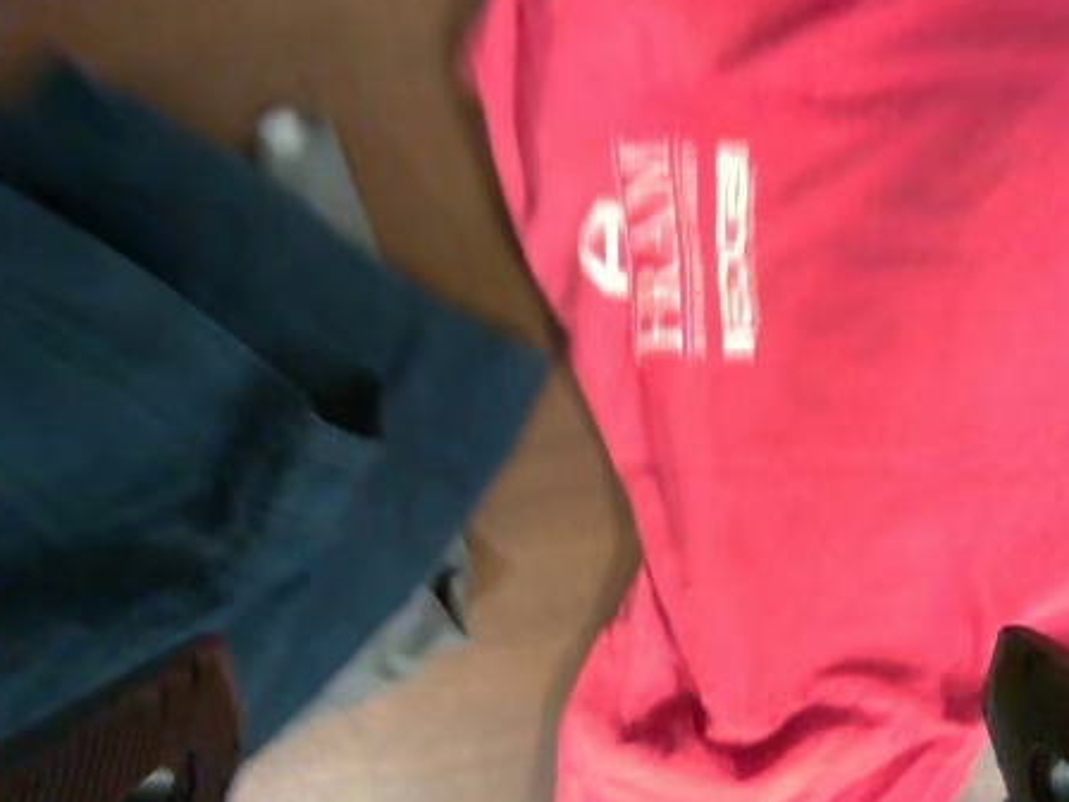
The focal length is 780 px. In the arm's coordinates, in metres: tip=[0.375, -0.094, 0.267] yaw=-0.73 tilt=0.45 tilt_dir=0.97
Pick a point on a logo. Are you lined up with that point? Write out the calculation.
Logo: pixel (676, 280)
Where the gripper would land: (650, 466)
Gap right in the picture ≈ 0.011 m
Gap up in the picture ≈ 0.088 m
Picture right, in the arm's axes = (cos(yaw), sin(yaw)) = (cos(-0.73), sin(-0.73)) = (0.745, -0.667)
Picture up, in the arm's axes = (-sin(yaw), cos(yaw)) = (0.667, 0.745)
Move = gap right · picture right + gap up · picture up = 0.011 · (0.745, -0.667) + 0.088 · (0.667, 0.745) = (0.067, 0.058) m
Goal = tip + move = (0.375, -0.094) + (0.067, 0.058) = (0.442, -0.036) m
Length of the move = √(0.067² + 0.058²) = 0.089 m
Lined up (within 0.02 m)? 0.089 ≥ 0.02, so no
